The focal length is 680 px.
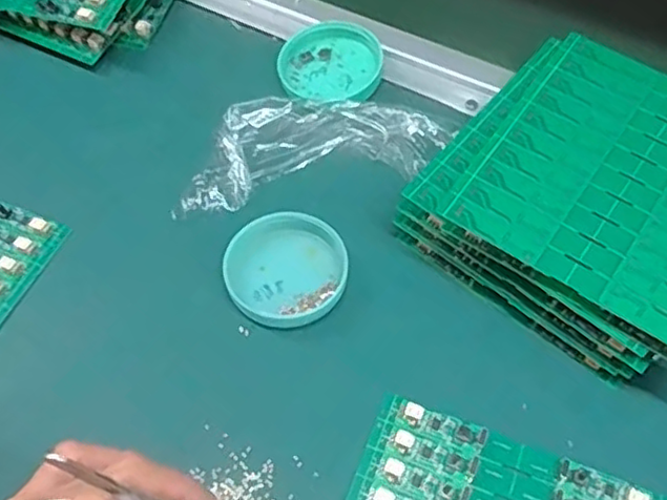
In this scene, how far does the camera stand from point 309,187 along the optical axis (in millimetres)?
405

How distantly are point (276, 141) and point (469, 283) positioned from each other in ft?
0.479

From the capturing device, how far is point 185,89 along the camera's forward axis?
0.449m

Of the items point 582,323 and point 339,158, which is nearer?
point 582,323

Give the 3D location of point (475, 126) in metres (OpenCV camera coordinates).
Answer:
(0.076, -0.066, 0.365)

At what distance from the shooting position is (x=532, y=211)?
325 millimetres

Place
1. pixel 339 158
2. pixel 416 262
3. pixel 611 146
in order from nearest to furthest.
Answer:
pixel 611 146 → pixel 416 262 → pixel 339 158

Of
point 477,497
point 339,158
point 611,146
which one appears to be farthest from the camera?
point 339,158

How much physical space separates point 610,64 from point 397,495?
24.9 centimetres

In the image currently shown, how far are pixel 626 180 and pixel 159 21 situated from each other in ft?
1.080

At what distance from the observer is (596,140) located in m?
0.343

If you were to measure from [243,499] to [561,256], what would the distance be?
0.182m

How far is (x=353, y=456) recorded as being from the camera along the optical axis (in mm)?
319

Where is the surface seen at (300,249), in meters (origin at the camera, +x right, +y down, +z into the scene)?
(-0.018, 0.000, 0.378)

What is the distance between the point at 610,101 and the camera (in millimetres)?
355

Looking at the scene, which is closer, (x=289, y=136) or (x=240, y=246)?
(x=240, y=246)

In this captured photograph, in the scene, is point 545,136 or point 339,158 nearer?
point 545,136

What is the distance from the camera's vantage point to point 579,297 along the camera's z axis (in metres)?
0.310

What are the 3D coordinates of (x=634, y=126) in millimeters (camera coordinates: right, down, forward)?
(152, -62, 346)

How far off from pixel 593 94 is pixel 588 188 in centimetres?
6.0

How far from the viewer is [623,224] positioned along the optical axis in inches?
12.61

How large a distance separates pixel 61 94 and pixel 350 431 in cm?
28.8

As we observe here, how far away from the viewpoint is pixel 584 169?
336 mm
